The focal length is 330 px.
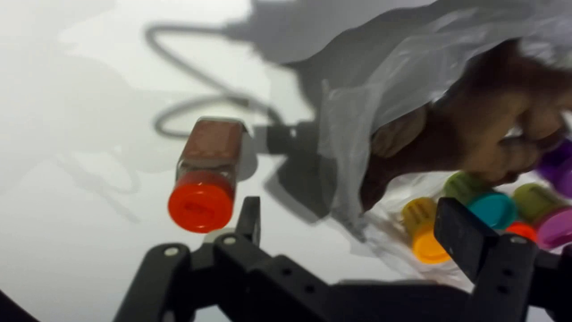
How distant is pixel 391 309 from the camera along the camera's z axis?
86 millimetres

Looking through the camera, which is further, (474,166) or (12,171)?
(12,171)

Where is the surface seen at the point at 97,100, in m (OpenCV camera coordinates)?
(-0.167, -0.055, 0.288)

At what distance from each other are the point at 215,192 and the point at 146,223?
7.54 inches

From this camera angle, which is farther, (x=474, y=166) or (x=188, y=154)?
(x=474, y=166)

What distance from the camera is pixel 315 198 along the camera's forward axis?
357mm

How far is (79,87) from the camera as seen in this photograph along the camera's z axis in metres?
0.281

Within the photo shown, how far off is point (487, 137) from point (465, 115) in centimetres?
2.4

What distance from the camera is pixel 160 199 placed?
349 millimetres

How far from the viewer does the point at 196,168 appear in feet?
0.756

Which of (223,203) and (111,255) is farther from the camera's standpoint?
(111,255)

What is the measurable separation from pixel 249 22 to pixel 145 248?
28.1cm

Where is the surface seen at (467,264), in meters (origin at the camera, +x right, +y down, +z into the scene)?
(0.073, 0.041, 0.133)

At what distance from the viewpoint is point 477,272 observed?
0.129 m

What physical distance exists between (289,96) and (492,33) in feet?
0.515

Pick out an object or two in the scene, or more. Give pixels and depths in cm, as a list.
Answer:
- yellow-lidded cup [426,243]: 31.9 cm

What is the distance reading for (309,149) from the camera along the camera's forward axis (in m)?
0.324

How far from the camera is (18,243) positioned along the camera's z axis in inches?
14.72
